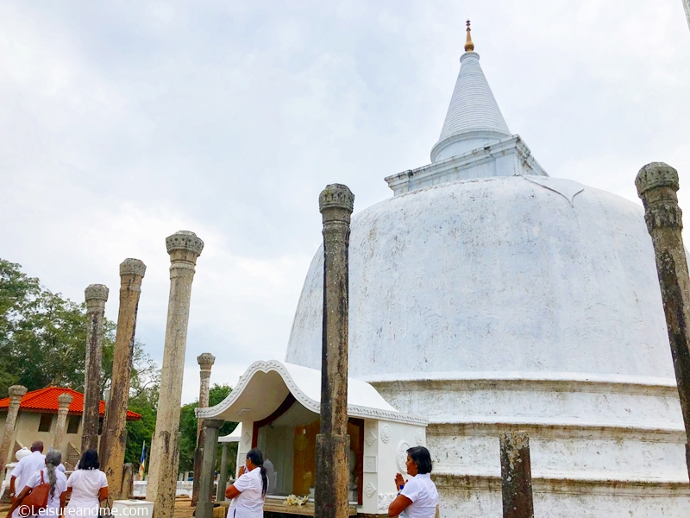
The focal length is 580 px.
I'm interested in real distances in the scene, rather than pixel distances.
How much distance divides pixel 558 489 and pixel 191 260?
729cm

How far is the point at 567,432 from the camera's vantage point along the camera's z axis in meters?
10.4

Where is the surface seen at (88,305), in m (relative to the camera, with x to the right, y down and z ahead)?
(-5.25, 0.94, 11.91)

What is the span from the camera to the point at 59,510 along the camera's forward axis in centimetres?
697

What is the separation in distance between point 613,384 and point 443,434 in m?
3.24

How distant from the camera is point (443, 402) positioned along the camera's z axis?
36.4 ft

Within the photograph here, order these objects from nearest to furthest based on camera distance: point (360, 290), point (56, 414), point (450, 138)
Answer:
point (360, 290)
point (450, 138)
point (56, 414)

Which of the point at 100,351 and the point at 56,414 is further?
the point at 56,414

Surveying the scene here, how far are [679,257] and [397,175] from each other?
1124cm

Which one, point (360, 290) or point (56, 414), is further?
point (56, 414)

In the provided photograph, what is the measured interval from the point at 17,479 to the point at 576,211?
11.3 m

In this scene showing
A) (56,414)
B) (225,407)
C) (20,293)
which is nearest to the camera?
(225,407)

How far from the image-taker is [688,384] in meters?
6.58

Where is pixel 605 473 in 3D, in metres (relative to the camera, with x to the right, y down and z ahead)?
(4.49, 3.70, 10.03)

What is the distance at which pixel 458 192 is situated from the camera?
524 inches

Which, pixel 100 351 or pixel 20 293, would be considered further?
pixel 20 293

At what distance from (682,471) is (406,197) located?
7.97m

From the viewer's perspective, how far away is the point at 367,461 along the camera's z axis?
370 inches

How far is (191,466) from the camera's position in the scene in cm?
4447

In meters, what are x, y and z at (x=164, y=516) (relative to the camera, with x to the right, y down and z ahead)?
(-2.46, 3.50, 7.91)

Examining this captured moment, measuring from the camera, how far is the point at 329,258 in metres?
8.11

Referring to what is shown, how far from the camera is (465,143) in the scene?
18266 millimetres

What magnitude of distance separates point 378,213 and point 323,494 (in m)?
8.44
